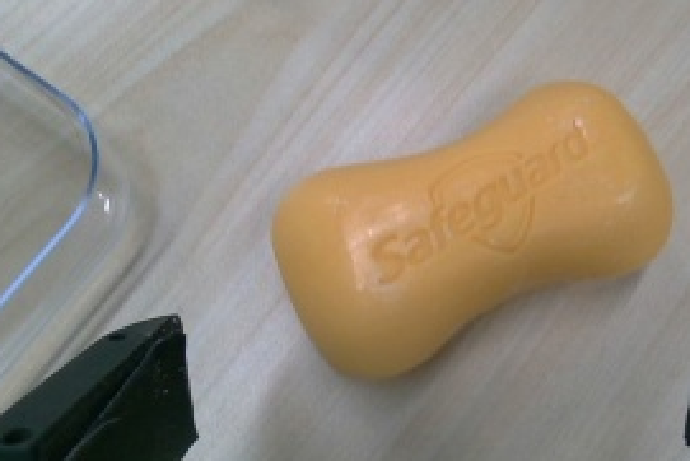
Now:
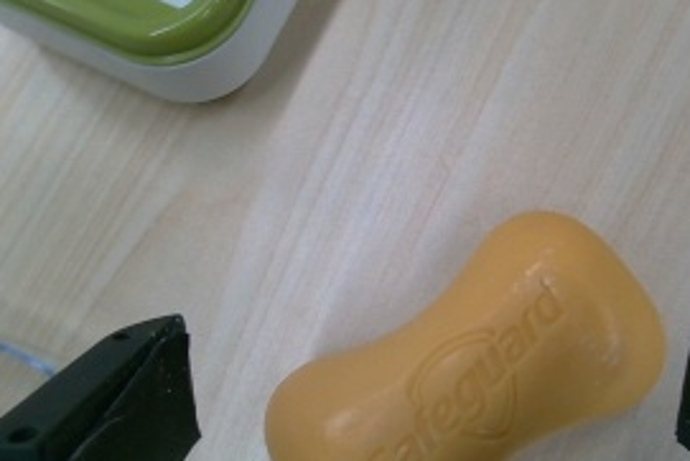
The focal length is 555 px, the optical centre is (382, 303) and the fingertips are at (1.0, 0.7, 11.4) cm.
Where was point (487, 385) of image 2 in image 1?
[506, 200]
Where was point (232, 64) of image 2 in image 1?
out of view
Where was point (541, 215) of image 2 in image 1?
[581, 83]
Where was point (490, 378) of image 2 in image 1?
[510, 194]
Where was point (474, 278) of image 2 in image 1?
[509, 116]
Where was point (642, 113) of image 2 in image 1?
[680, 43]
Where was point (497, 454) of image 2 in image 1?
[503, 271]
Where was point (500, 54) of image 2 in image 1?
out of view
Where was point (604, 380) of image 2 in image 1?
[616, 223]
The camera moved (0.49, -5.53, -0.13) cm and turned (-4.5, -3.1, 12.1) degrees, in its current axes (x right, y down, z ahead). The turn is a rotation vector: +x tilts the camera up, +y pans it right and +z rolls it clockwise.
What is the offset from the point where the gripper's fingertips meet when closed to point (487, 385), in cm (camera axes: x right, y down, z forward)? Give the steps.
Same point in image 1: (506, 200)
Lens distortion: small
With the camera's turn undone = (506, 200) rotated by (4.5, 3.1, -12.1) degrees = (511, 125)
Shift in y = 125 - 385 = -260 px
Pixels from centre = 125 - 303 = -178 px
Depth = (focal length * move down - pixels from centre * move ahead) / shift = (555 * (-5.53) - (-178) * (-0.13)) / (-260) = (-3069.15 - 23.14) / (-260) = -3092.29 / (-260) = 11.9 cm
Right of the camera = (x - centre x) * depth / focal length = (487 - 382) * 11.9 / 555 = 2.3 cm
Down from the camera = (y - centre y) * depth / focal length = (385 - 303) * 11.9 / 555 = 1.8 cm
From the fingertips = (right, down, depth) - fingertips = (2.3, 1.8, 11.9) - (1.0, 0.7, 11.4) = (1.3, 1.1, 0.5) cm
Between the fingers? maybe
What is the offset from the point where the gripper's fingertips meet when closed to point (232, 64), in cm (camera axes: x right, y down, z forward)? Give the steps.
Same point in image 1: out of view, so can't triangulate
Depth by eye: about 14.3 cm
Right of the camera = (x - centre x) * depth / focal length = (232 - 382) * 14.3 / 555 = -3.9 cm
Down from the camera = (y - centre y) * depth / focal length = (64 - 303) * 14.3 / 555 = -6.2 cm
From the fingertips = (right, down, depth) - fingertips = (-3.9, -6.2, 14.3) - (1.0, 0.7, 11.4) = (-4.9, -6.9, 2.9) cm
Between the fingers? no
